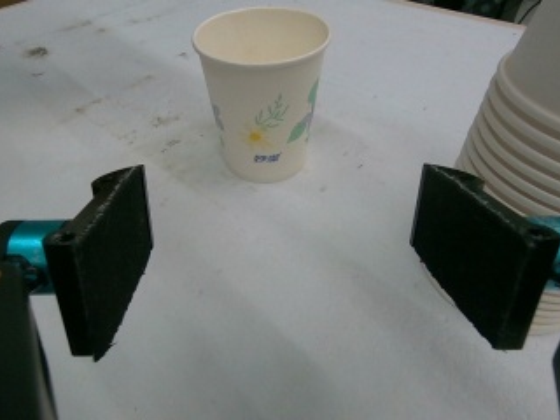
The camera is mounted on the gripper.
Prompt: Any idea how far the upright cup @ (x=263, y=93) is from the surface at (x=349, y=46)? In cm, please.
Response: Estimated: 22 cm.

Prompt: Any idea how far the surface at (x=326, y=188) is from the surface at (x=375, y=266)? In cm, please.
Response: Estimated: 6 cm.

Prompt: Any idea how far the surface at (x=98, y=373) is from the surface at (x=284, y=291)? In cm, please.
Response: Estimated: 9 cm.

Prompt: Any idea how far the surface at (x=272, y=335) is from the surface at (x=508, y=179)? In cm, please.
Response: Estimated: 11 cm.

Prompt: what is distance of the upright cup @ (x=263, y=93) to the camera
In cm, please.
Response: Approximately 18 cm.

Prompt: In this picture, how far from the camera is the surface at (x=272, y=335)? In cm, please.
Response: Estimated at 16 cm.

